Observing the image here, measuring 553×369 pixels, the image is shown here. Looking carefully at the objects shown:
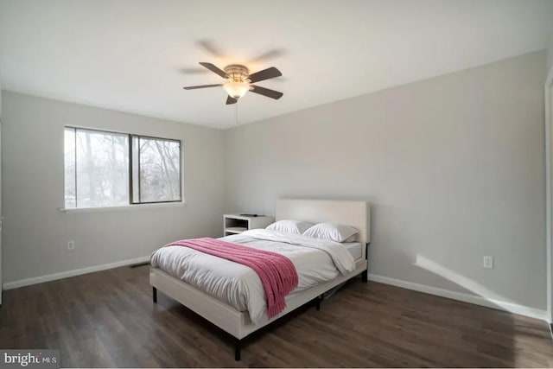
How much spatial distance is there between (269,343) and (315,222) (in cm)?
200

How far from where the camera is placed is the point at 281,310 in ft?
7.21

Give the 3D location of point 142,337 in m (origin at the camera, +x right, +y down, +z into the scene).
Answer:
(-1.12, 1.28, 2.21)

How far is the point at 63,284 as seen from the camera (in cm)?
341

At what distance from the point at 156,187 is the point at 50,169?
1.49 meters

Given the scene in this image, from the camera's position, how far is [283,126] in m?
4.57

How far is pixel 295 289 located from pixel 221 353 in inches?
30.5

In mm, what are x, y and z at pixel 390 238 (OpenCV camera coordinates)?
(1450, 695, 3381)

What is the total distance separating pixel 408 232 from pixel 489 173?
3.41ft

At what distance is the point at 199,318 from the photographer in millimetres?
2527

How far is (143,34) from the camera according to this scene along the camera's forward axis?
2.12 meters

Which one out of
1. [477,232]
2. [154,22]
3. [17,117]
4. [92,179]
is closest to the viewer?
[154,22]

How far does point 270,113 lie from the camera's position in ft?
14.9

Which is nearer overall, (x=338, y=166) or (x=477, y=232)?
(x=477, y=232)

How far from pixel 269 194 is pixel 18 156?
351cm

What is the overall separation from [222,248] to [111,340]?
3.79ft

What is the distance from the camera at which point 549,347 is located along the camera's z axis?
2045 mm

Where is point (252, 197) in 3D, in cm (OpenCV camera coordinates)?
(-46, 25, 514)

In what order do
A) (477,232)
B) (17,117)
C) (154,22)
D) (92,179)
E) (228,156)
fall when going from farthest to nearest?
1. (228,156)
2. (92,179)
3. (17,117)
4. (477,232)
5. (154,22)

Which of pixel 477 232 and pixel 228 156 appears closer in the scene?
pixel 477 232

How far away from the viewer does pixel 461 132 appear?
2.86 metres

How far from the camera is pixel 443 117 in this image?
2.97 meters
